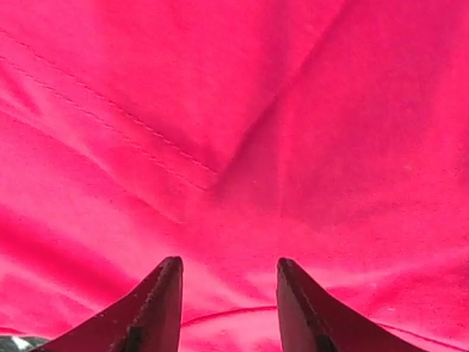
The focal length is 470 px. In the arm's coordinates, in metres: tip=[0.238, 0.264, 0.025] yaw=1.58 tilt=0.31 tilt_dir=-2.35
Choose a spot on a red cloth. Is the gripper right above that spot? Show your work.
Red cloth: at (364, 98)
Going straight down, the gripper lands at: (236, 241)
Offset right in the picture ≈ 0.035 m
Offset up in the picture ≈ 0.056 m
Picture right, in the arm's axes = (cos(yaw), sin(yaw)) = (cos(1.58), sin(1.58)) = (-0.009, 1.000)
Picture up, in the arm's axes = (-sin(yaw), cos(yaw)) = (-1.000, -0.009)
Move = offset right * picture right + offset up * picture up = 0.035 * (-0.009, 1.000) + 0.056 * (-1.000, -0.009) = (-0.056, 0.034) m
Goal = tip + move = (0.238, 0.264) + (-0.056, 0.034) = (0.182, 0.298) m
Distance to move = sqrt((-0.056)^2 + 0.034^2) = 0.066 m
Lined up (within 0.02 m)? 0.066 >= 0.02, so no
